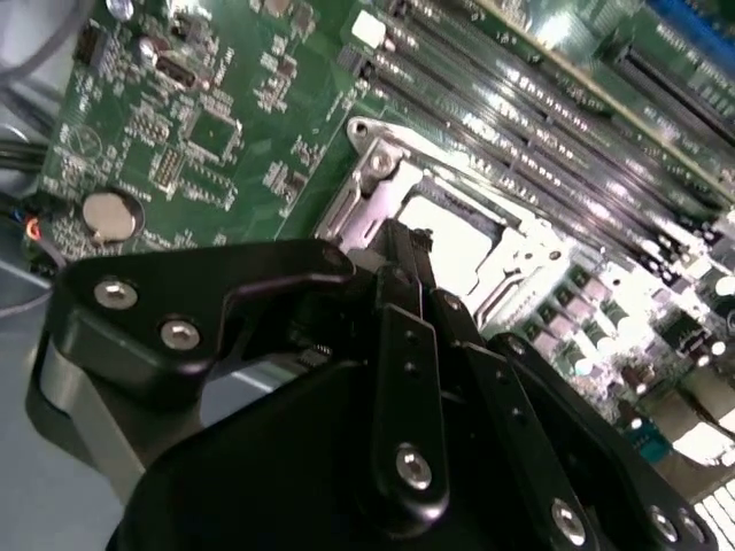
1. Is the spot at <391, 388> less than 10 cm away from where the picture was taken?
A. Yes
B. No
A.
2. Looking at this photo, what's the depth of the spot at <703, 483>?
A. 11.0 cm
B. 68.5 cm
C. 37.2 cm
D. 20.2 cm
D.
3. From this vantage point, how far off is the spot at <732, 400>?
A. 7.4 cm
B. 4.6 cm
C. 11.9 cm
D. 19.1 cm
D.
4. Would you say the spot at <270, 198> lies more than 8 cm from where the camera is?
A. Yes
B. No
A.
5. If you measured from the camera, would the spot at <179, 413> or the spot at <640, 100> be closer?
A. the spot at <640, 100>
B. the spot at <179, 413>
B.
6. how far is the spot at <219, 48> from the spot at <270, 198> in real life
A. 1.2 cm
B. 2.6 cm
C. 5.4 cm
C.
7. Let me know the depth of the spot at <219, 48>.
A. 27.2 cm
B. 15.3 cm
B.
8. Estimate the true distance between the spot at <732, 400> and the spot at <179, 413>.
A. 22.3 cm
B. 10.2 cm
A.
